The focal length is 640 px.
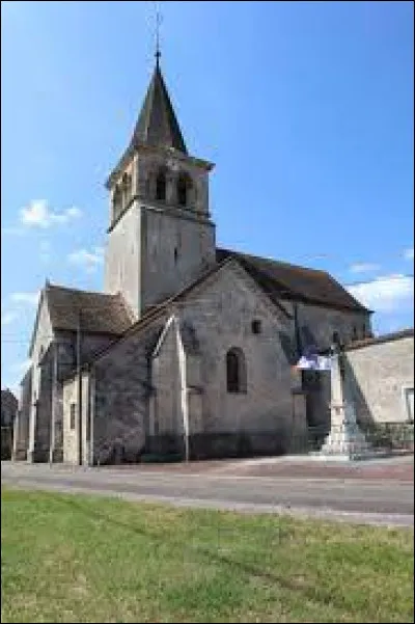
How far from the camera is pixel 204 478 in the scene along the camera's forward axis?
55.0ft

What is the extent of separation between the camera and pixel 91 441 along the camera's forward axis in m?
26.0

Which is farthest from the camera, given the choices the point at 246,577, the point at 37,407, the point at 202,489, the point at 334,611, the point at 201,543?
the point at 37,407

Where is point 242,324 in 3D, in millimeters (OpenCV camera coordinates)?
(1658, 594, 30359)

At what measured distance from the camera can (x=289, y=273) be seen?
43.8 metres

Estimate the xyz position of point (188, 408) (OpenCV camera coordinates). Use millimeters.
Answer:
(-797, 4007, 26438)

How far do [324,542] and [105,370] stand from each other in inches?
790

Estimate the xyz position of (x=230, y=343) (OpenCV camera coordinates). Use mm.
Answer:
(1092, 1455, 29766)

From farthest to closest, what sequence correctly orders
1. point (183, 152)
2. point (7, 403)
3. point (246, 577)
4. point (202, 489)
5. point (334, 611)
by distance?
point (7, 403), point (183, 152), point (202, 489), point (246, 577), point (334, 611)

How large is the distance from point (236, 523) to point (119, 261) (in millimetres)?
30360

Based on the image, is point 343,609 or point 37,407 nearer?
point 343,609

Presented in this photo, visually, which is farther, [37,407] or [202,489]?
[37,407]

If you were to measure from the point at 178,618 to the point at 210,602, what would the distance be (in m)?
0.37

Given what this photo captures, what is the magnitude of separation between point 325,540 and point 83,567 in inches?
109

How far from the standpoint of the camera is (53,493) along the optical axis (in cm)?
1445

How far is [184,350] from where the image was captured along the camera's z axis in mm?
27359

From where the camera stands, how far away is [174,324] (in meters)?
28.4

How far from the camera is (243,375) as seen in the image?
3003 centimetres

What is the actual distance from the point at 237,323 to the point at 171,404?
5.24m

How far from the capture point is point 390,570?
602 centimetres

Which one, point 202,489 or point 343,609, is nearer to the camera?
point 343,609

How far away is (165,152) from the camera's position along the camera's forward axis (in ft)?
126

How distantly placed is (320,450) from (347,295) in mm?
22915
